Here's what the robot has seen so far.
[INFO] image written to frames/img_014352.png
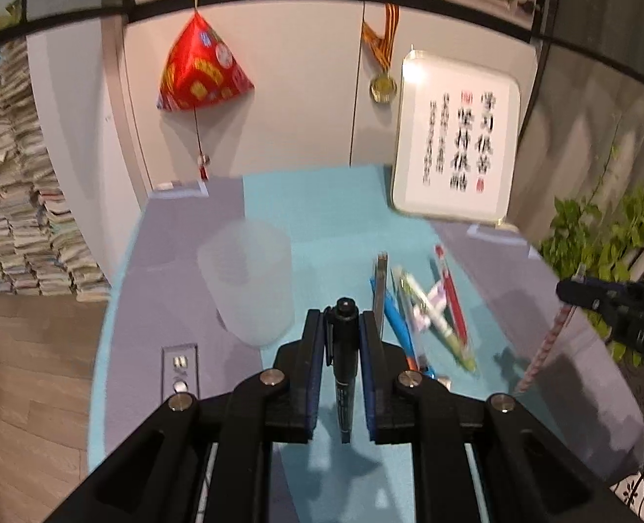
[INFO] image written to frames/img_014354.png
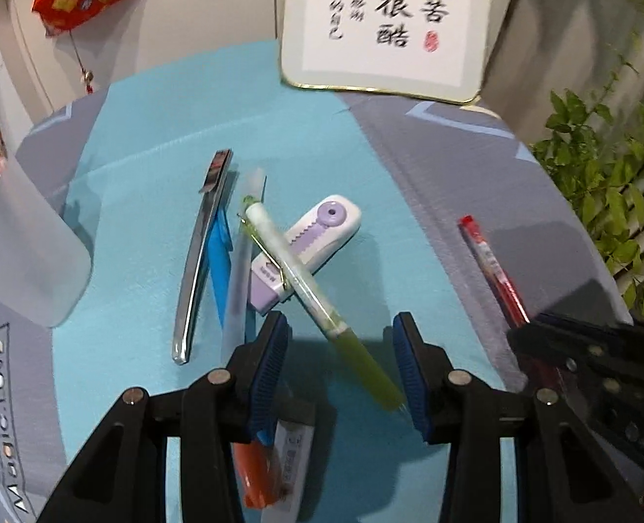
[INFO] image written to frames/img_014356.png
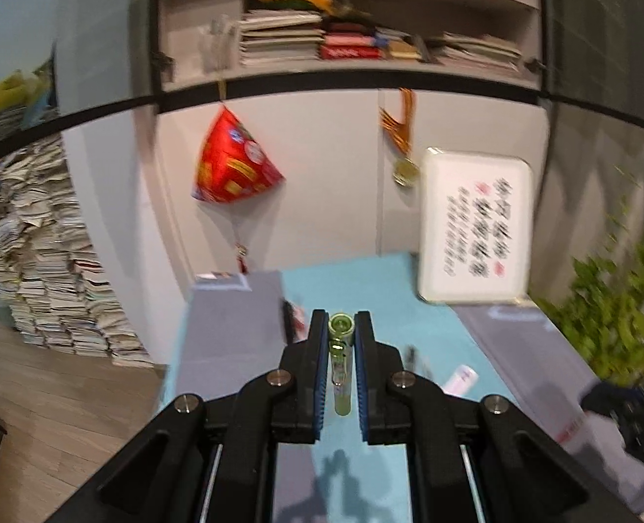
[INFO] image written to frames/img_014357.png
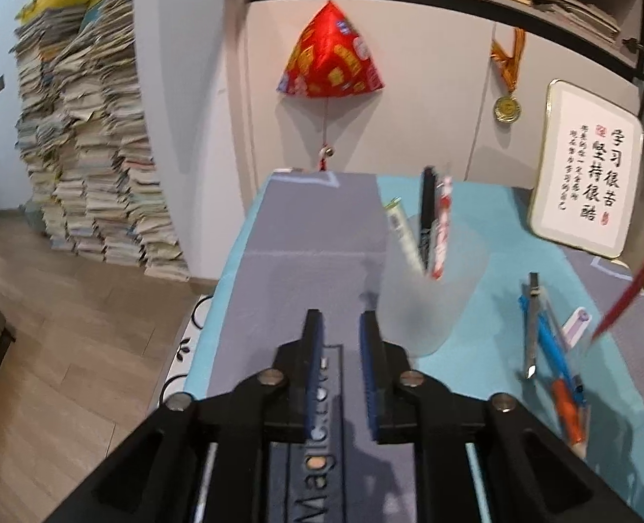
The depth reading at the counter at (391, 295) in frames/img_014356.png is 48.4 cm.
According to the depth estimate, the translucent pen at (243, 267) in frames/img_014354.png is 14.1 cm from the camera.
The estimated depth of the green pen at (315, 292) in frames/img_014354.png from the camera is 13.3 cm.
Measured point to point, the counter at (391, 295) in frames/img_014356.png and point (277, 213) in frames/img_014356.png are 36.6 cm apart.
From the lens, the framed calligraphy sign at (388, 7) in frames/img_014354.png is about 18.7 cm away.
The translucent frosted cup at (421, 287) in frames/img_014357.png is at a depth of 18.3 cm.
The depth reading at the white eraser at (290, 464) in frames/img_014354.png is 10.7 cm.
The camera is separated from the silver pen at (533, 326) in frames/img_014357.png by 23.3 cm.
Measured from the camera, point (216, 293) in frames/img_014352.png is 22.6 cm away.
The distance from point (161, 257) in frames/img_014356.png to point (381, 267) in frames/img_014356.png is 52.9 cm.
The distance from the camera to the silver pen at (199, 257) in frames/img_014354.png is 14.9 cm.
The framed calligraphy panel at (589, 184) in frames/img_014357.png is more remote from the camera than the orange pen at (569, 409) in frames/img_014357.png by 13.6 cm.
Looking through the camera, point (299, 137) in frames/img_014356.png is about 62.2 cm away.
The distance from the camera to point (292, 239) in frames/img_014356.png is 76.2 cm.
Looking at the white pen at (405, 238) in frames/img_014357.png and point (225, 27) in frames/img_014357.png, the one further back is point (225, 27) in frames/img_014357.png.
